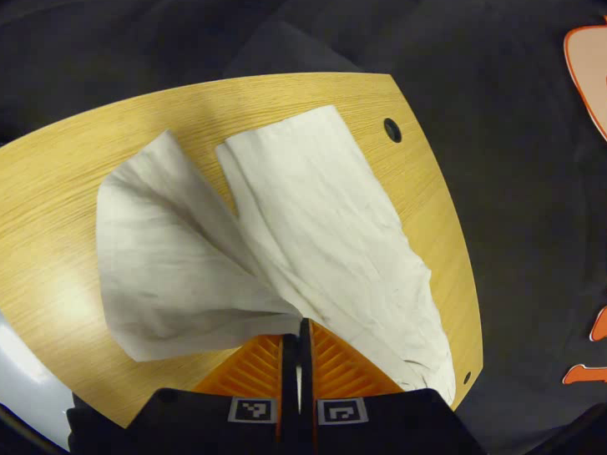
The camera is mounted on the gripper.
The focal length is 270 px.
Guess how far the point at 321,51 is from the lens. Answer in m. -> 0.509 meters
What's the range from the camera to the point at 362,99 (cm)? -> 46.1 centimeters
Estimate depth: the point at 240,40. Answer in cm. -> 44.4 centimeters
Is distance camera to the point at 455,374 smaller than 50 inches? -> yep
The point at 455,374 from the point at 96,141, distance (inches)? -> 38.7 inches
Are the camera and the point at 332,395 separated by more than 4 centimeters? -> yep
